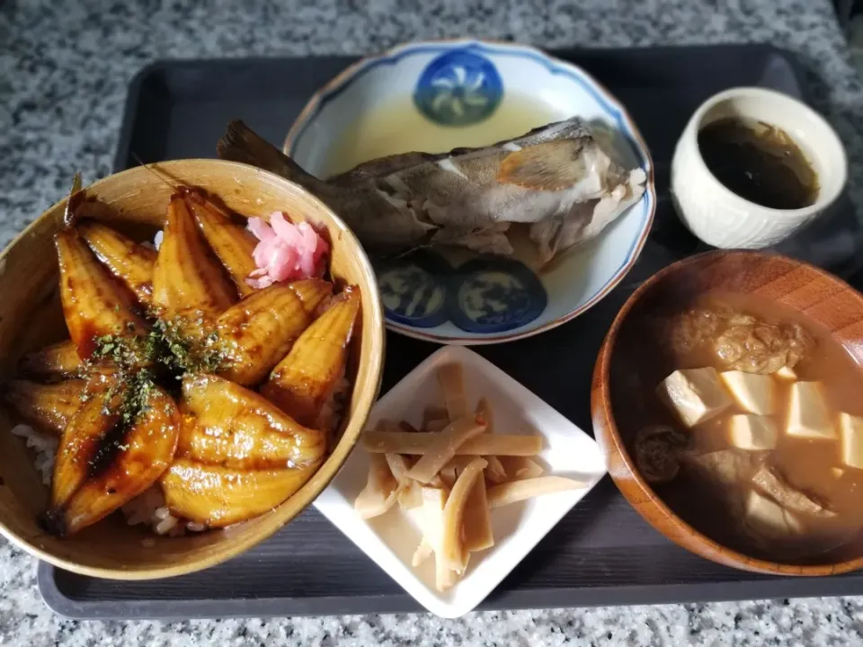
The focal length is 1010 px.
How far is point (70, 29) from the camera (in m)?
0.59
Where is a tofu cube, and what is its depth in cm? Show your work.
Pixel: (694, 394)
Edges: (656, 389), (733, 401)
Size in pixels = sqrt((733 - 656)^2 + (401 - 389)^2) = 78 px
Physical size ≈ 3.2 cm
Distance = focal length * physical size / size in pixels = 1010 * 3.2 / 78 = 41.4 cm
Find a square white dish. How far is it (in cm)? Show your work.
Pixel: (506, 521)
Edges: (377, 562), (549, 408)
Size in pixels = sqrt((549 - 377)^2 + (562 - 408)^2) = 231 px
Physical size ≈ 9.7 cm
Distance = focal length * physical size / size in pixels = 1010 * 9.7 / 231 = 42.4 cm
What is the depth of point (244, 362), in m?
0.38
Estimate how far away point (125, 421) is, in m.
0.37
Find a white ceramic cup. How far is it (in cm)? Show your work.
Pixel: (734, 209)
Edges: (682, 220), (826, 121)
Size in pixels = sqrt((826 - 682)^2 + (220 - 121)^2) = 175 px
Physical size ≈ 8.1 cm
Distance = focal length * physical size / size in pixels = 1010 * 8.1 / 175 = 46.7 cm
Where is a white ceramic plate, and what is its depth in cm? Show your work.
Pixel: (440, 110)
Edges: (387, 54), (581, 310)
Size in pixels = sqrt((581 - 387)^2 + (310 - 54)^2) = 321 px
Physical size ≈ 16.2 cm
Distance = focal length * physical size / size in pixels = 1010 * 16.2 / 321 = 51.0 cm
